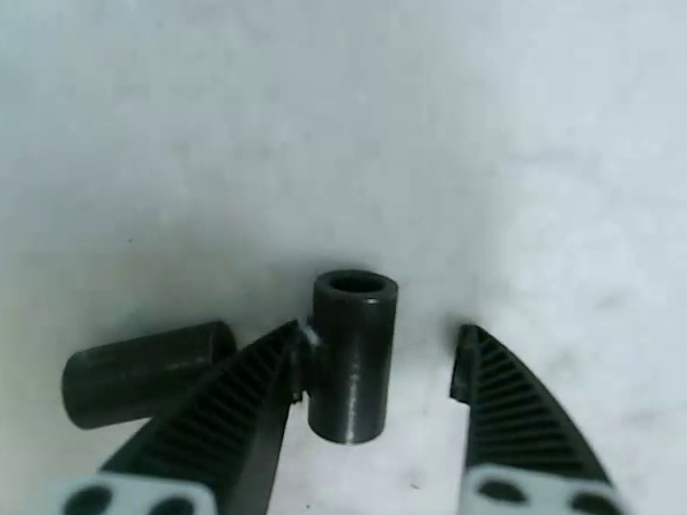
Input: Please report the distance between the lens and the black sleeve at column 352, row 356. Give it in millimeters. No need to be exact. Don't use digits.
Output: one hundred twenty millimetres
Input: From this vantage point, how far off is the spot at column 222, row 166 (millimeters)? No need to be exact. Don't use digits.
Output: one hundred twenty-three millimetres
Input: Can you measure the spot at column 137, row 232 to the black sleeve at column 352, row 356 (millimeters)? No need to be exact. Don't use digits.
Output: sixty-one millimetres
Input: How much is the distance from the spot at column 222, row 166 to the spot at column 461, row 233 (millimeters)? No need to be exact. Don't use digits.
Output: fifty-nine millimetres
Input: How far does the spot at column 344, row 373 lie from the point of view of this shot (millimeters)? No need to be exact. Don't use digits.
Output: one hundred twenty-one millimetres
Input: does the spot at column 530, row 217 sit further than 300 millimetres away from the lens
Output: no
